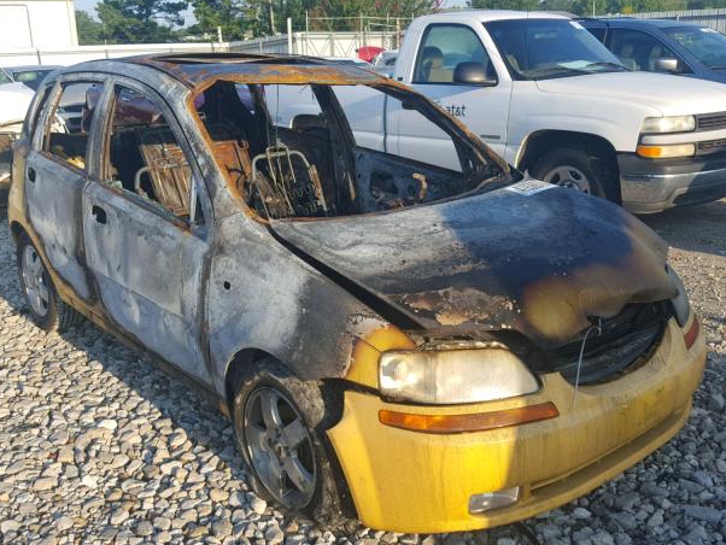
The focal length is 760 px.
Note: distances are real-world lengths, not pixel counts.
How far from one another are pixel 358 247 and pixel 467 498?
3.41 ft

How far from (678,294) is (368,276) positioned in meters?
1.32

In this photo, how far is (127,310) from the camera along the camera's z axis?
3.79 metres

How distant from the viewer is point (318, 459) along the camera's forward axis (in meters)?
2.71

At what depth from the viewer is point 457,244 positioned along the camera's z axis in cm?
306

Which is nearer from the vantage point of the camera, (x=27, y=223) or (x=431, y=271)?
(x=431, y=271)

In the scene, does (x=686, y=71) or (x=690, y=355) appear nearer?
(x=690, y=355)

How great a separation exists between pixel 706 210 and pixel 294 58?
5.38 metres

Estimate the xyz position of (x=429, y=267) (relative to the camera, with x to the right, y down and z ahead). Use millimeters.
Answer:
(250, -20, 2862)

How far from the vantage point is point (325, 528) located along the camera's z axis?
2.86 metres

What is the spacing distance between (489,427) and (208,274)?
1.33 metres

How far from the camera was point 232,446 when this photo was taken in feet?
11.8

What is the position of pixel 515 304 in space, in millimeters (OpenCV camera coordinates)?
(528, 111, 2653)

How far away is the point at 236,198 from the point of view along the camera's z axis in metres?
3.17

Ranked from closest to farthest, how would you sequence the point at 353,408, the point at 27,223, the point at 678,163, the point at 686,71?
the point at 353,408 < the point at 27,223 < the point at 678,163 < the point at 686,71

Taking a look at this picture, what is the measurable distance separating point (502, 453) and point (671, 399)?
0.87 m

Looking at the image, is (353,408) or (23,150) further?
(23,150)

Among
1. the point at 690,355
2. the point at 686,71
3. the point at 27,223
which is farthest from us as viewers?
the point at 686,71

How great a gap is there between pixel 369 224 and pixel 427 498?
1.25 m

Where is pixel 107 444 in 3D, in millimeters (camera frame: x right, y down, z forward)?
(-1233, 831, 3683)

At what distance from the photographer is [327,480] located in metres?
2.71

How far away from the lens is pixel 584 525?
9.76 ft

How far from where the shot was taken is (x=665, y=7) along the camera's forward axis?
6890 centimetres
